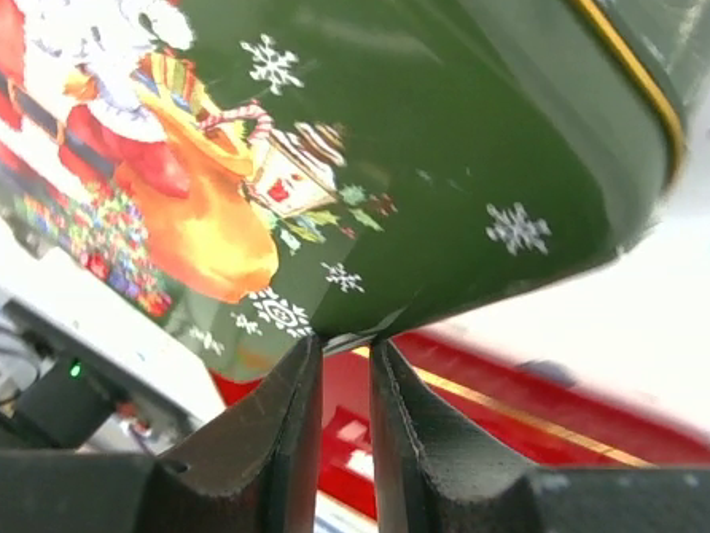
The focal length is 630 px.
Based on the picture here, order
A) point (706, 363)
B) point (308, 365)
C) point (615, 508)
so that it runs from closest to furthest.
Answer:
point (615, 508)
point (308, 365)
point (706, 363)

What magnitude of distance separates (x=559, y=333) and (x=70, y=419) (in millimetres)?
414

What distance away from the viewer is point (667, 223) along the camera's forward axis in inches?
5.72

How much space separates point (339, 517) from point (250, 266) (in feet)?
1.12

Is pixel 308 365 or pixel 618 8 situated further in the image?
pixel 308 365

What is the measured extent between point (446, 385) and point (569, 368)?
4.3cm

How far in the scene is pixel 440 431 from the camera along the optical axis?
8.8 cm

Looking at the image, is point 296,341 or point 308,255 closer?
point 308,255

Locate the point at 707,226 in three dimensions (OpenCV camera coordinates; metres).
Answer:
(0.079, -0.009, 0.140)

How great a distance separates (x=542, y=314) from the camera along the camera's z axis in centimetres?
18.8

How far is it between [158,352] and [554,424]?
0.937 ft

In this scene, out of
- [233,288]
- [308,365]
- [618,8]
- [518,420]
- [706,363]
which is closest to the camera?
[618,8]

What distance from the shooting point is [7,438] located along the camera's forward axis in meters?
0.45

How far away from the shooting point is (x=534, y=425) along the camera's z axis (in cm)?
21.0

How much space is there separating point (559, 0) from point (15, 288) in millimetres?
532

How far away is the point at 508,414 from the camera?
0.21 meters

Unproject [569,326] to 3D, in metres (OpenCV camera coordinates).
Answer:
(0.063, 0.018, 0.185)

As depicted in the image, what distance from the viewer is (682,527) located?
0.104 ft

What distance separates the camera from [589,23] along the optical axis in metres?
0.08

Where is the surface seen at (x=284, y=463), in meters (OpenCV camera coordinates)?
(-0.009, 0.024, 0.076)

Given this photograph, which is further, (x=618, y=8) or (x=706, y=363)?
(x=706, y=363)

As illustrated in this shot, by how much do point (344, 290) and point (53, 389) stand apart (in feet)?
1.41

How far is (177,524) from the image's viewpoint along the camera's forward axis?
1.54 inches
